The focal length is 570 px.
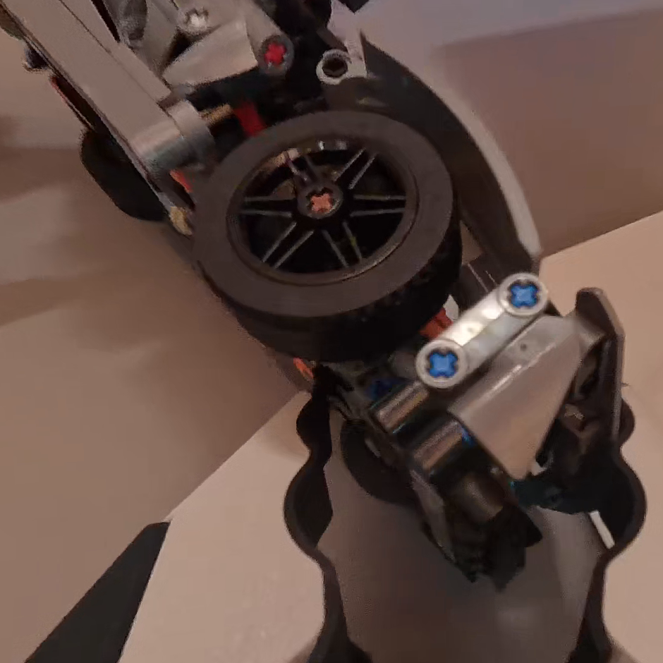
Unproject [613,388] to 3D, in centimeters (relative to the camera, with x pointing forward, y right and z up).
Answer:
(9.1, 4.9, -1.0)

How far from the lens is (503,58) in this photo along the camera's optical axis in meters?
0.282

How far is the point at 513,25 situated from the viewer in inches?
11.45

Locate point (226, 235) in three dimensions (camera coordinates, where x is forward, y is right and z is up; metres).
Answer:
(0.100, -0.015, 0.014)

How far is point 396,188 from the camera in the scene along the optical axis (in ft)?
0.329

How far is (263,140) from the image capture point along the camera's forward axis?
0.107 metres

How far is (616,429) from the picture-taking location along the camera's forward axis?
0.309ft

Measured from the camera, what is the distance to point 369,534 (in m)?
0.185

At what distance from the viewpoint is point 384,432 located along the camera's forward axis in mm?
88

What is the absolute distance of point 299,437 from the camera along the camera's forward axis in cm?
11.1

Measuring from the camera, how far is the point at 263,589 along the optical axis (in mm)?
76
